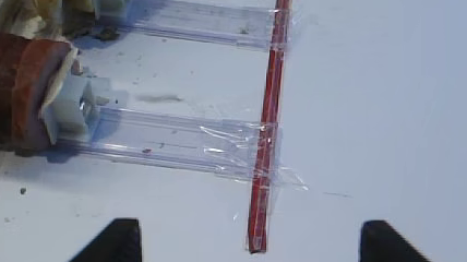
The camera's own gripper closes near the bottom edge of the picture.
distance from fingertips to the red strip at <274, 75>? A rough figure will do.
Around 26 cm to the red strip at <274, 75>.
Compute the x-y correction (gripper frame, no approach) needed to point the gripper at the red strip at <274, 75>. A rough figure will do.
It's 2 cm right and 4 cm down in the gripper's frame.
